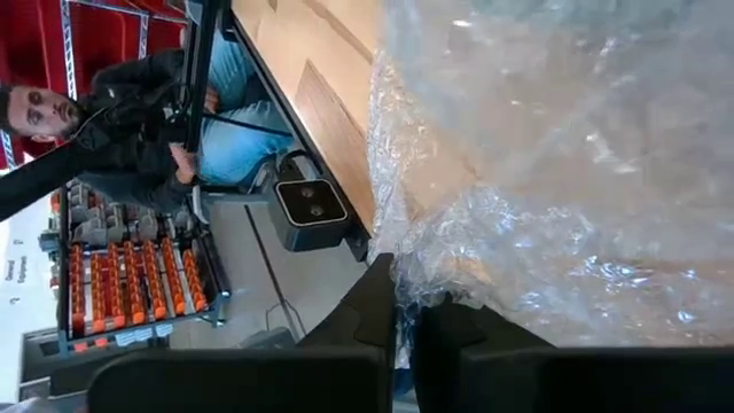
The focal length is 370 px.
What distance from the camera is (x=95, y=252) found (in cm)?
303.3

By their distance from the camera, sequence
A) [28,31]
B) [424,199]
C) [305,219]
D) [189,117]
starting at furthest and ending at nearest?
[28,31] > [189,117] > [305,219] > [424,199]

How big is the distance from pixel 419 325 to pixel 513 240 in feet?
0.35

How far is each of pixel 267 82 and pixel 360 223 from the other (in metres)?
0.22

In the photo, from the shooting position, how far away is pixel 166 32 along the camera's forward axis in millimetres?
2124

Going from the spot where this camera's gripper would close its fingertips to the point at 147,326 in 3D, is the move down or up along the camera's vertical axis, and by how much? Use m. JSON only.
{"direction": "down", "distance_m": 0.852}

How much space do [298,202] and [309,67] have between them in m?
0.13

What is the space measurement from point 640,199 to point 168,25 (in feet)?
8.34

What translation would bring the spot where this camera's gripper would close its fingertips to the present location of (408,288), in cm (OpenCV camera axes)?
(-0.1, 0.0, -2.5)

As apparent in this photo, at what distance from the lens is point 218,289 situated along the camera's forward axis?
9.724 ft

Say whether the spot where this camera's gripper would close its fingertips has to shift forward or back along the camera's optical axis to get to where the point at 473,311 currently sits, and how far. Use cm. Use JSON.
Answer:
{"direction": "back", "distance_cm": 4.0}

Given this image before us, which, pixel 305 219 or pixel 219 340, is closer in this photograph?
pixel 305 219

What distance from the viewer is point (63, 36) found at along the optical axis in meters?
1.94

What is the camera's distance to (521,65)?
173 mm

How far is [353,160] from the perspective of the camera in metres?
0.27

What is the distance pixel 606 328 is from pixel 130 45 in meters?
2.59

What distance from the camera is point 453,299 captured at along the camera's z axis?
0.07 metres

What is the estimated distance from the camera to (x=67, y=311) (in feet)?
8.56

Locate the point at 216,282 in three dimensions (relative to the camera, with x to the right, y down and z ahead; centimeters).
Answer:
(-119.7, 60.3, 299.1)

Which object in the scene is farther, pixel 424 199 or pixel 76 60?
pixel 76 60

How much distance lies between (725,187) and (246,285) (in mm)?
2803

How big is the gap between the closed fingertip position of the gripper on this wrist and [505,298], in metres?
0.09

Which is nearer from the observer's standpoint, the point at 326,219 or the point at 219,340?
the point at 326,219

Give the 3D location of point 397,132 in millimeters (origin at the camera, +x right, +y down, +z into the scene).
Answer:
(19, -45, 224)

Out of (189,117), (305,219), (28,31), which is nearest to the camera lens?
(305,219)

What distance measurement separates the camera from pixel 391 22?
0.23 meters

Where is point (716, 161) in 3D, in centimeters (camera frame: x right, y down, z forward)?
(11.5, -1.5, 12.0)
